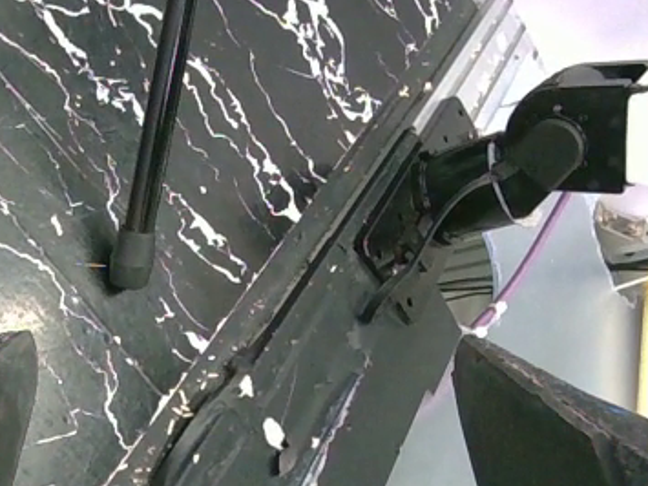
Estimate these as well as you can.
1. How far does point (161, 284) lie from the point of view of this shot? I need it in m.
0.324
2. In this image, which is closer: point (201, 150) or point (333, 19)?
point (201, 150)
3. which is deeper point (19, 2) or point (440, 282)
point (440, 282)
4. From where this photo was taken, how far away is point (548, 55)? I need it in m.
0.737
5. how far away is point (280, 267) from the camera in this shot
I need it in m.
0.392
